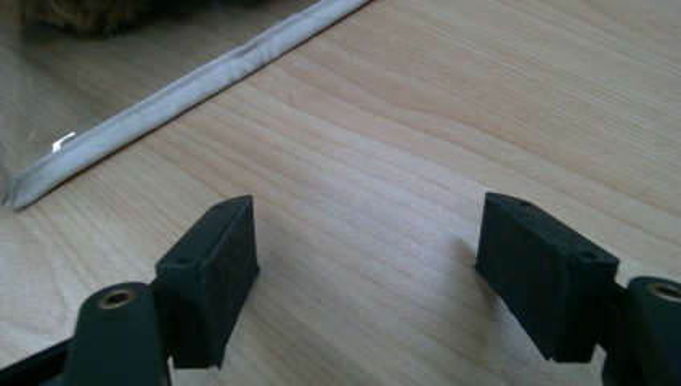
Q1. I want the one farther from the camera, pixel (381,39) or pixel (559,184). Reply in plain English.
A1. Between pixel (381,39) and pixel (559,184), the object deeper in the scene is pixel (381,39).

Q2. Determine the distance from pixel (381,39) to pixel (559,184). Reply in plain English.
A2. In the real scene, pixel (381,39) and pixel (559,184) are separated by 9.8 centimetres, point to point.

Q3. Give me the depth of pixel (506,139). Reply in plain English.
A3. The camera depth at pixel (506,139) is 13.4 centimetres.

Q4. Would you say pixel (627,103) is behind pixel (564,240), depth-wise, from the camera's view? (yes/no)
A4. yes

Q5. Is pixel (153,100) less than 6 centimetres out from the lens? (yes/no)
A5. no

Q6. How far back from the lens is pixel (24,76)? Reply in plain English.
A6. Measured from the camera, pixel (24,76) is 14.8 centimetres away.

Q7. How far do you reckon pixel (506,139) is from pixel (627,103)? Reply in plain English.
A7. The segment joining pixel (506,139) and pixel (627,103) has a length of 5.8 centimetres.

